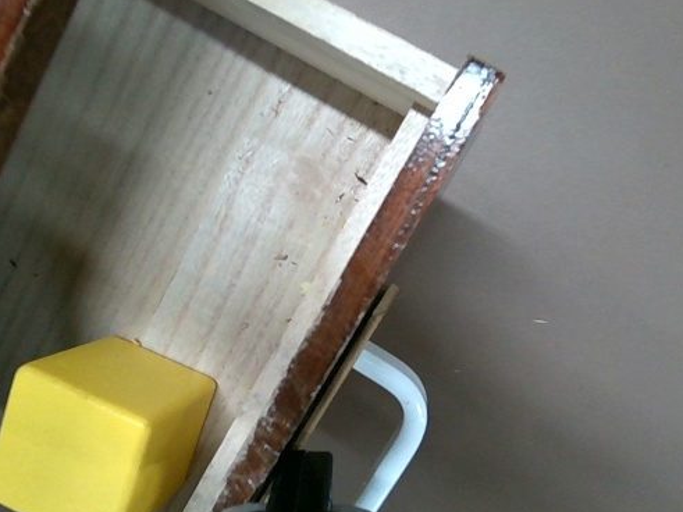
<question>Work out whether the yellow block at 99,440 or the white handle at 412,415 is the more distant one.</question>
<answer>white handle</answer>
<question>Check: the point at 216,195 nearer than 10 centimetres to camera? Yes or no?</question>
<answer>No.</answer>
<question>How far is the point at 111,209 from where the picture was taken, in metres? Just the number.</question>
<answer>0.179</answer>
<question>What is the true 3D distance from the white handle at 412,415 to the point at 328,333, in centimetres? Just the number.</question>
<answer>10.0</answer>
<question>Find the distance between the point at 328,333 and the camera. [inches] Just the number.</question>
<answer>5.1</answer>
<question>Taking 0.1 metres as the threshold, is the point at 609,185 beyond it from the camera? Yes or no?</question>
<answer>Yes.</answer>
